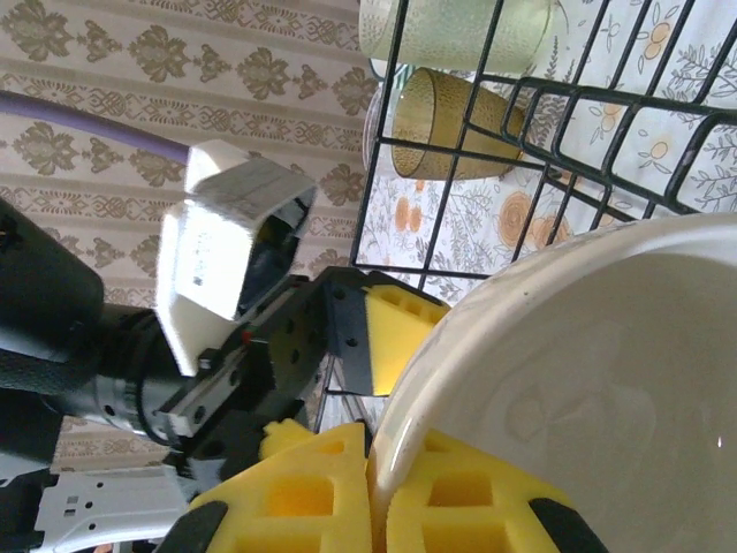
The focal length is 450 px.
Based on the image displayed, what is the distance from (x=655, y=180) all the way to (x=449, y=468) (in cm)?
20.8

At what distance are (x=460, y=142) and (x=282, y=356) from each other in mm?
176

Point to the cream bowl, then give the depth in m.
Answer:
(576, 393), 0.122 m

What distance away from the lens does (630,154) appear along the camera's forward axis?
232 mm

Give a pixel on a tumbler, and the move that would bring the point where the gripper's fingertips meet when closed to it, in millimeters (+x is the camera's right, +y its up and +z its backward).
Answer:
[455,28], offset (50, 188, -180)

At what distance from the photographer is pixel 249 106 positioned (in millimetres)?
641

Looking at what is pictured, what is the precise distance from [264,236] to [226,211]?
0.065 ft

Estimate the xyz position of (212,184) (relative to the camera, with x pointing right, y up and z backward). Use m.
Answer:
(-0.047, 0.027, -0.131)

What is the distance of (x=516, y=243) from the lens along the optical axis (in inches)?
12.61

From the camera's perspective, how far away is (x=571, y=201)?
0.271m

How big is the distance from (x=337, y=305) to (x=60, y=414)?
13.7cm

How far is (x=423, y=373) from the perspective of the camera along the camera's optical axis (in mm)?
72

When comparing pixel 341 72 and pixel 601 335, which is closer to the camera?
pixel 601 335

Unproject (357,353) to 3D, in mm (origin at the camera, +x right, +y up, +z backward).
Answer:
(-7, -37, -218)

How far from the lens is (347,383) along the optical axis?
0.750ft

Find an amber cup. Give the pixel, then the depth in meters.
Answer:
(455, 126), 0.282 meters

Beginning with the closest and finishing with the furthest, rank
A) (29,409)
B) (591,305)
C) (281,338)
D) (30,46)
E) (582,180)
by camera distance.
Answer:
(591,305)
(281,338)
(29,409)
(582,180)
(30,46)

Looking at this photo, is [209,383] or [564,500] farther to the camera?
[209,383]

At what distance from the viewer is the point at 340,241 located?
75.5cm

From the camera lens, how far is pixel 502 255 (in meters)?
0.335
